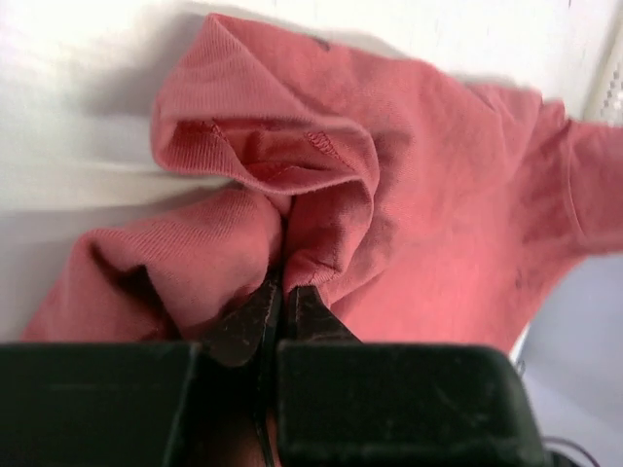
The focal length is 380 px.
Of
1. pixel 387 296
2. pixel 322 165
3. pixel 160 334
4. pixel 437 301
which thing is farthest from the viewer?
pixel 437 301

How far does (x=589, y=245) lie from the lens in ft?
1.107

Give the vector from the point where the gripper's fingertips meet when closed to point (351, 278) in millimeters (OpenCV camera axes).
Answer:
(26, 1, 12)

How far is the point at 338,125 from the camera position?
12.1 cm

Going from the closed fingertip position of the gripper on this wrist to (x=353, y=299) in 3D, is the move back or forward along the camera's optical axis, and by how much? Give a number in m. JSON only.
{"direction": "forward", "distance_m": 0.039}

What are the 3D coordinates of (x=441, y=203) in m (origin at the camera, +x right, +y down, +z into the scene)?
(0.078, -0.019, 0.217)

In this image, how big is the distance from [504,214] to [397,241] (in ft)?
0.661

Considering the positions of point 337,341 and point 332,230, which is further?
point 332,230

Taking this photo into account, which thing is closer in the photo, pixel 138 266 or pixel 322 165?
pixel 138 266

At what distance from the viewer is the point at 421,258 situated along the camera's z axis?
0.776 feet

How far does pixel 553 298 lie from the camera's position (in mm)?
715

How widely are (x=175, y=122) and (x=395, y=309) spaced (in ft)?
0.562

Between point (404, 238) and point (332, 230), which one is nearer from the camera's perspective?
point (332, 230)

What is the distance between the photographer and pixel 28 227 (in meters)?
0.087

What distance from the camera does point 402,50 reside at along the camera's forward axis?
0.169m

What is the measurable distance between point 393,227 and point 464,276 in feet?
0.511

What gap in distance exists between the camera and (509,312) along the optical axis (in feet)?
1.258

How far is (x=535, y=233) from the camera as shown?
0.350m

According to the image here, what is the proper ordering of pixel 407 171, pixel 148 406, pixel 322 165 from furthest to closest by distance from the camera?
pixel 407 171
pixel 322 165
pixel 148 406

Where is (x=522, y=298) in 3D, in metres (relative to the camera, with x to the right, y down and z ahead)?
(0.221, 0.062, 0.383)

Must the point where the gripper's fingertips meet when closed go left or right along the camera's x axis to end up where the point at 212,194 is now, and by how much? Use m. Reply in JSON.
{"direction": "left", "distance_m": 0.024}

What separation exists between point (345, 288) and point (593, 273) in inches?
28.10

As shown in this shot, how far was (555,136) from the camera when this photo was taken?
1.095 feet

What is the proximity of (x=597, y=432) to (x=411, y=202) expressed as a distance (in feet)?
2.621

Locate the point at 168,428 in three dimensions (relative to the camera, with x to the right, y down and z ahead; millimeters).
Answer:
(-13, 18, 36)

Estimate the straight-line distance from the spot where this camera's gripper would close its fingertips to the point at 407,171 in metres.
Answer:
0.069

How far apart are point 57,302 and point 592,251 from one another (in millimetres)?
406
